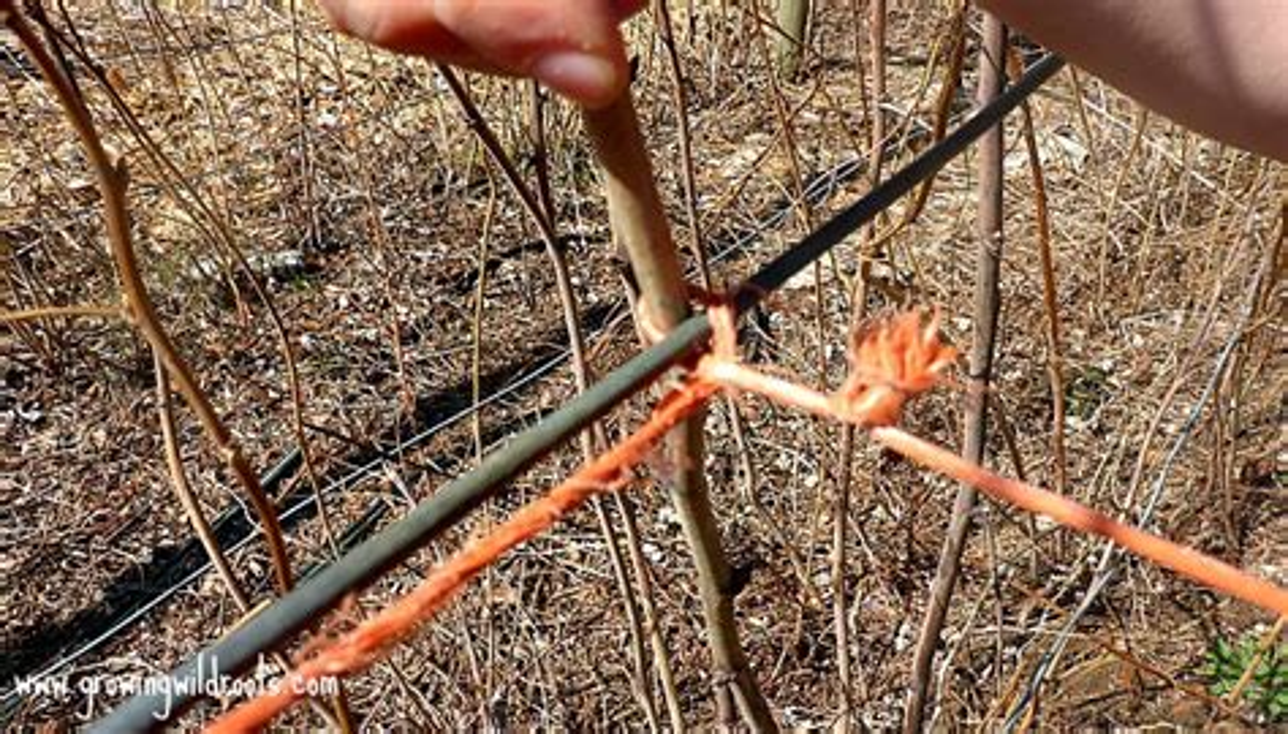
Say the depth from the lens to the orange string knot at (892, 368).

~30.7cm.

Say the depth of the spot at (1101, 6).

~36.1cm.

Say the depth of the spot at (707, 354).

~31.7cm.

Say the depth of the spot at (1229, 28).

~37.6cm.

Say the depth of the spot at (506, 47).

~27.0cm.

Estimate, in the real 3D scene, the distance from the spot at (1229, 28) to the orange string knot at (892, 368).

~12.0cm.

